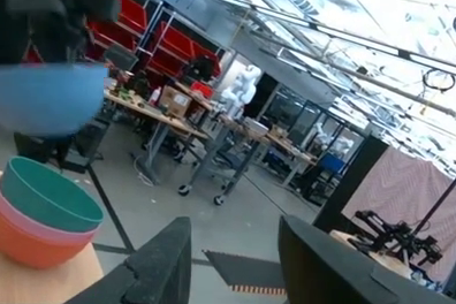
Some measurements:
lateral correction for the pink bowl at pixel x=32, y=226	20.8 centimeters left
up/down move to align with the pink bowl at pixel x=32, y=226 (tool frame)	16.7 centimeters down
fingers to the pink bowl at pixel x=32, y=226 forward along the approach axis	29.4 centimeters
